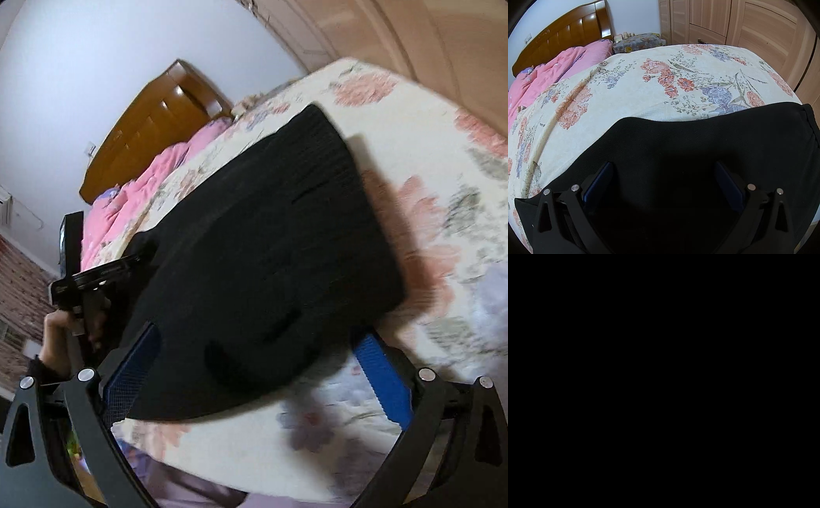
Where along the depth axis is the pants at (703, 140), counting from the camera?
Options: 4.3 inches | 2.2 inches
4.3 inches
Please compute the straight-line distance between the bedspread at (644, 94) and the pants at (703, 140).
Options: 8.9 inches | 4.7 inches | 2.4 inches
4.7 inches
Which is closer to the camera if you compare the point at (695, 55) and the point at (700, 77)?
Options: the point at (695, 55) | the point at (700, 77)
the point at (700, 77)
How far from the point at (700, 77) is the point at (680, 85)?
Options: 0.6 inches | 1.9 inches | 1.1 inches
1.9 inches
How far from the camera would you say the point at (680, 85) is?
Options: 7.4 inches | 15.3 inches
7.4 inches
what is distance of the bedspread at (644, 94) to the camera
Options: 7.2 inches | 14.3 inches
7.2 inches
